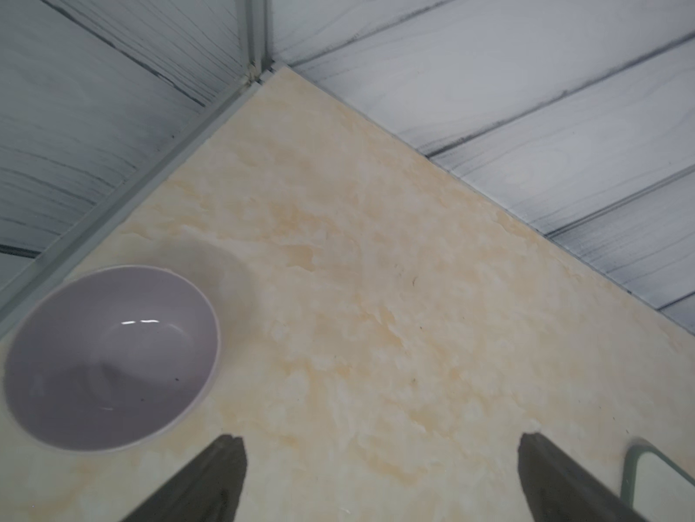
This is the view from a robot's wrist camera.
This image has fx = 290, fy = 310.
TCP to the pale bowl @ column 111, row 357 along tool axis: 4.4 in.
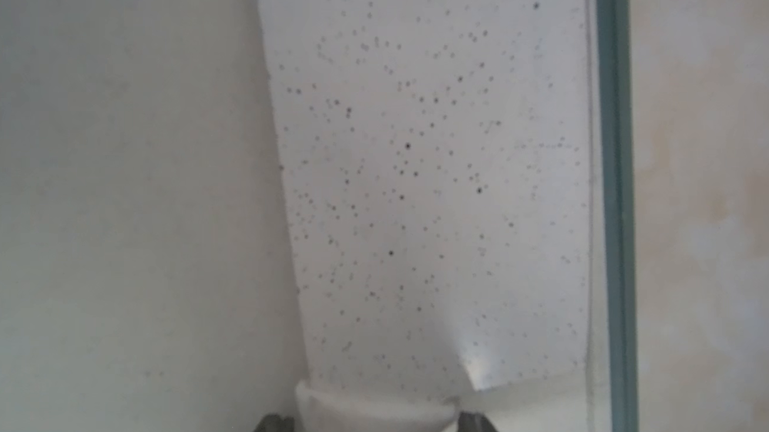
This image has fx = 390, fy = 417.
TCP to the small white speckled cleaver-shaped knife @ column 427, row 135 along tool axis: 0.7 in.
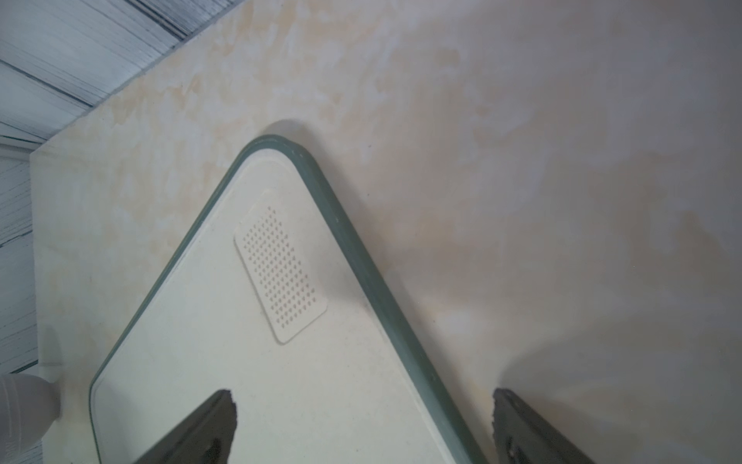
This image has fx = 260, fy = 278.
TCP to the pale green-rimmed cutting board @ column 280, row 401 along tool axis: 1.3 in.
